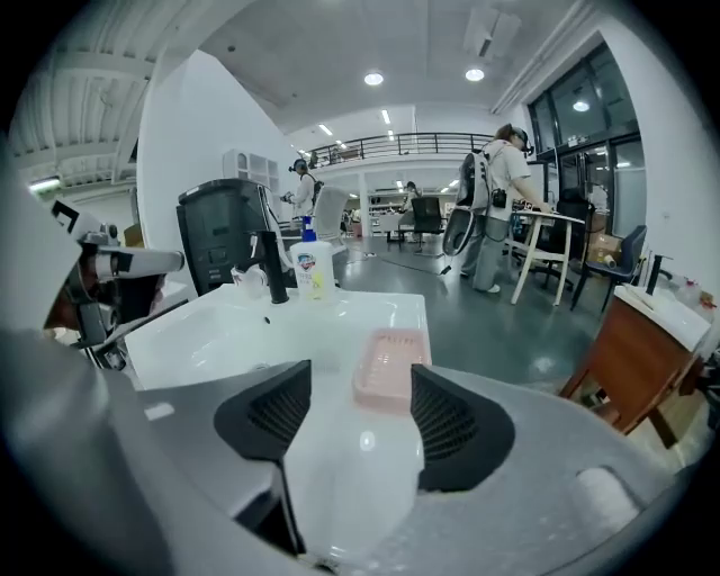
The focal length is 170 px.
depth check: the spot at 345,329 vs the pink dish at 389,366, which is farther The spot at 345,329.
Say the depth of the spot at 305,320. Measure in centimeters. 33.1 centimeters.
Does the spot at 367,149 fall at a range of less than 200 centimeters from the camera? No.
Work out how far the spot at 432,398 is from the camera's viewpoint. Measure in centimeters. 7.0 centimeters.
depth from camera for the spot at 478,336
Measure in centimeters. 84.8 centimeters.
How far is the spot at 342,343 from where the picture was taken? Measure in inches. 10.2 inches.
